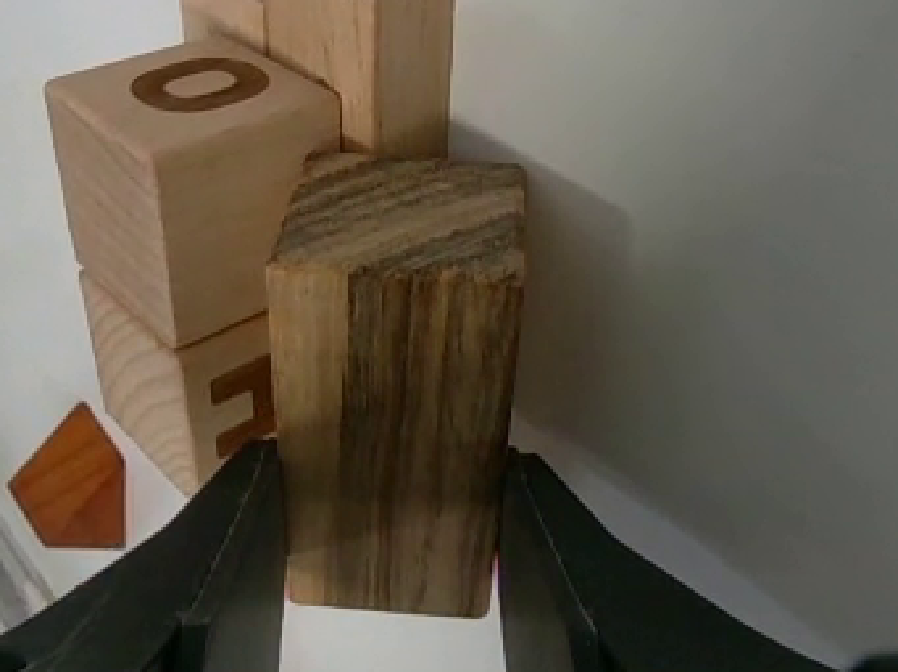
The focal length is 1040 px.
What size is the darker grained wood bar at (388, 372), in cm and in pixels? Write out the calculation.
Real size ≈ 6.3 cm
Opposite edges: (370, 606), (405, 162)
Apparent size = √((405 - 370)² + (606 - 162)²) = 445 px
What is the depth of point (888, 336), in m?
0.10
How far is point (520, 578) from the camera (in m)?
0.12
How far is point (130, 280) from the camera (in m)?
0.14
